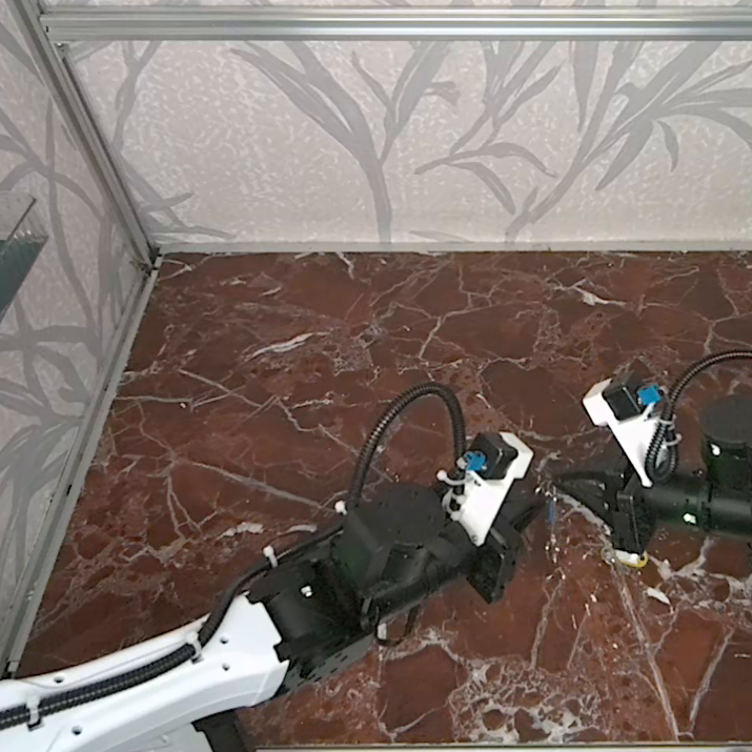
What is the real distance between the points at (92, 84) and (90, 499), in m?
0.544
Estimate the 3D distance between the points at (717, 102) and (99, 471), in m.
0.965
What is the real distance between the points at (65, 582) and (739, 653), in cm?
76.9
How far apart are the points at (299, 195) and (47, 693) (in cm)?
85.3
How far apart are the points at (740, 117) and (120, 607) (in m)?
1.016
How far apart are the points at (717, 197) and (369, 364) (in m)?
0.603
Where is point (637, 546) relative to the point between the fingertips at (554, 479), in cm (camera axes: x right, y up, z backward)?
6.3, -4.0, 8.3
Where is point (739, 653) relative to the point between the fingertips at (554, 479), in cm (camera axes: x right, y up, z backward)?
21.4, -21.5, -10.9
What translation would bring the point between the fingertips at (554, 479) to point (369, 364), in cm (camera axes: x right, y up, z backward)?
-22.8, 8.8, -35.4
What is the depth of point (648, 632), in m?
0.865
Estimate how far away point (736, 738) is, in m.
0.797
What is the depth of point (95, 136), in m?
1.071
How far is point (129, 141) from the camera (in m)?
1.114
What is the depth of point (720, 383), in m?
1.078
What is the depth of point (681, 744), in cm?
79.4
